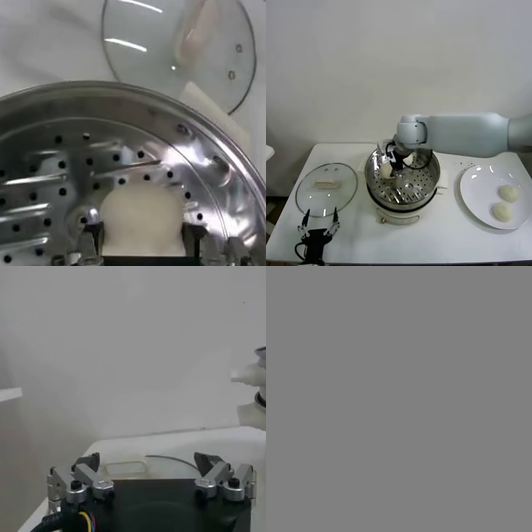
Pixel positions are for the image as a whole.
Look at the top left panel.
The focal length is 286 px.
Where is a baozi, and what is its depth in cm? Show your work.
Pixel: (142, 218)
Edge pixels: (104, 221), (182, 217)
Size in the image = √((182 - 104)² + (221 - 217)²) = 78 px
Real size ≈ 6.4 cm
Depth = focal length × real size / size in the image = 286 × 6.4 / 78 = 23.5 cm
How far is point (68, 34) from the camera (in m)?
0.42
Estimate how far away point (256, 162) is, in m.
0.49
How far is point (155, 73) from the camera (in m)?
0.45
